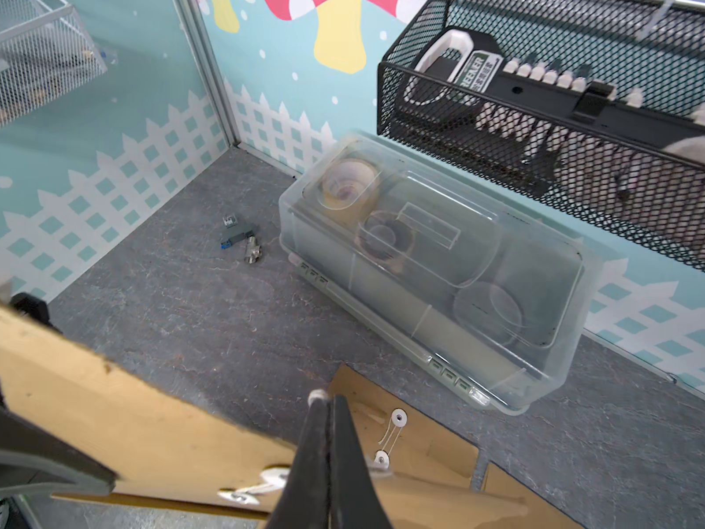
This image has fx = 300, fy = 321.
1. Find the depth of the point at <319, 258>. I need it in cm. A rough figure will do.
It's about 46 cm away.
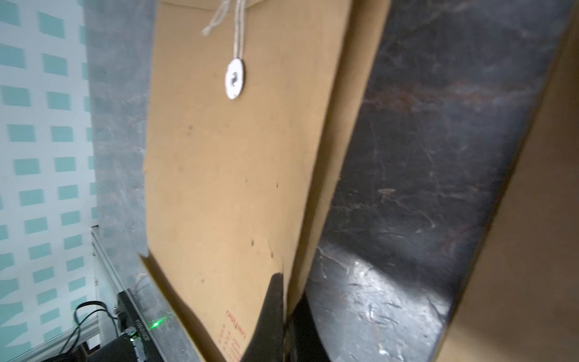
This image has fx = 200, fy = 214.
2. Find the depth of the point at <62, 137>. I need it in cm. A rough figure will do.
It's about 41 cm away.
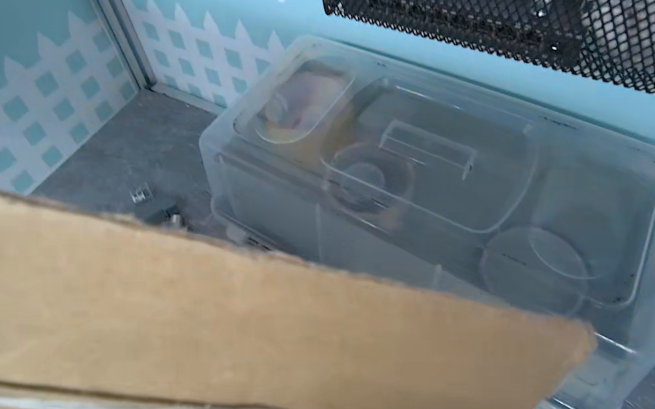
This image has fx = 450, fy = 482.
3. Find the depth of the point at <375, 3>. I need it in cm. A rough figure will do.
It's about 31 cm away.
